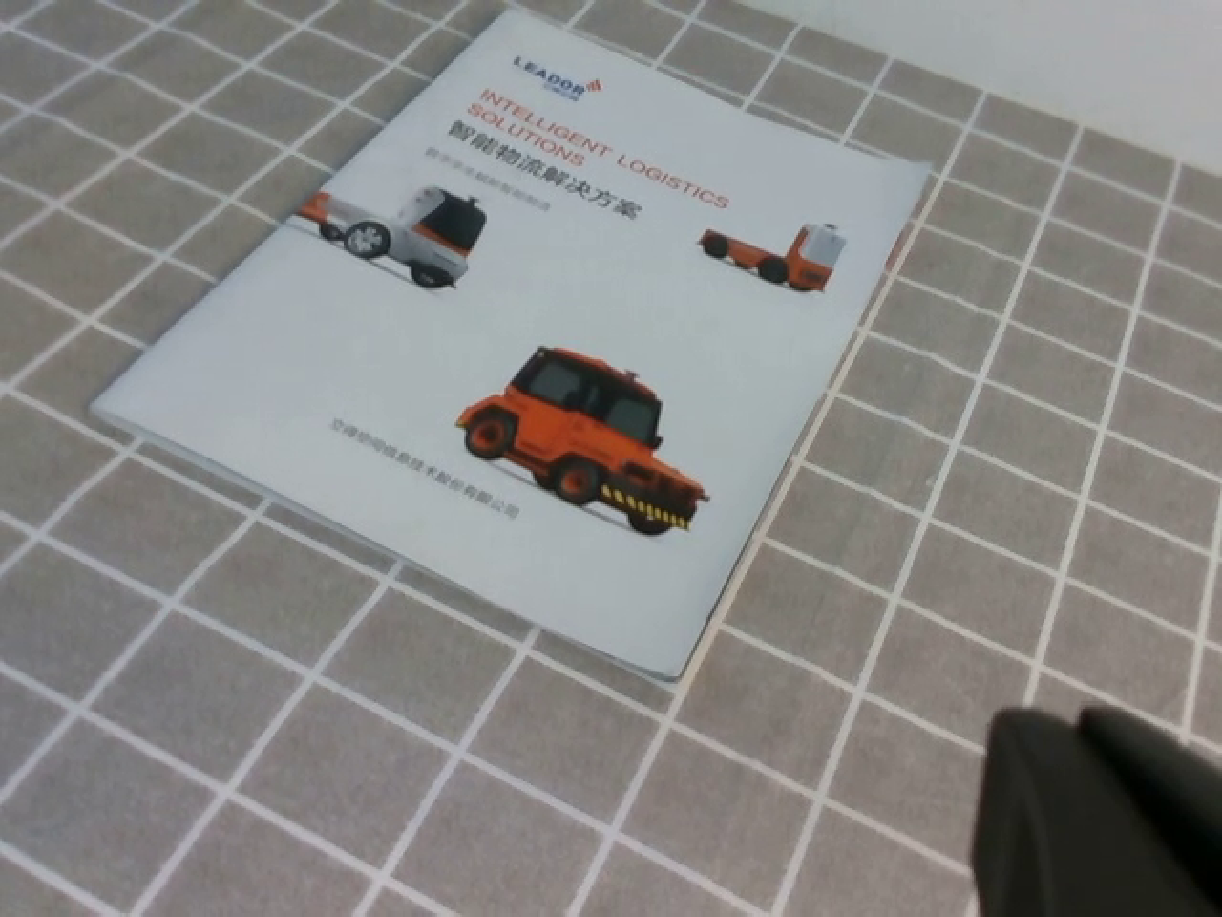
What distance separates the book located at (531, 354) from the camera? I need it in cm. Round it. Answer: Its depth is about 43 cm.
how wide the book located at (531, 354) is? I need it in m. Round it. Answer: Something like 0.22 m.
